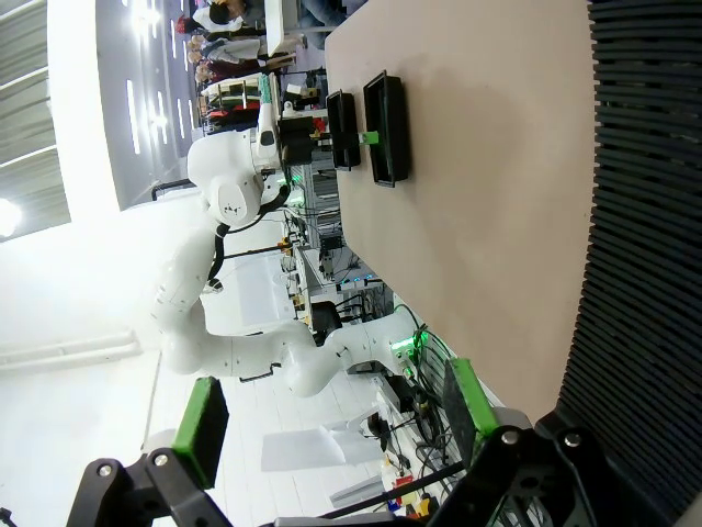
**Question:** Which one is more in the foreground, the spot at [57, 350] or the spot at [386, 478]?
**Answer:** the spot at [386, 478]

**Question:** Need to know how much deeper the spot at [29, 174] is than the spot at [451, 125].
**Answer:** about 2.57 metres

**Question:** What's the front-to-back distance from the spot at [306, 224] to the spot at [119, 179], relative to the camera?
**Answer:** about 0.84 metres

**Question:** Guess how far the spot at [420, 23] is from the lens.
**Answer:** about 0.49 metres

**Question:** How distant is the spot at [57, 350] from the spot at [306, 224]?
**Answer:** about 3.56 metres

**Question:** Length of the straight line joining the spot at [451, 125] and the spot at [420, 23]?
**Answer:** about 0.17 metres

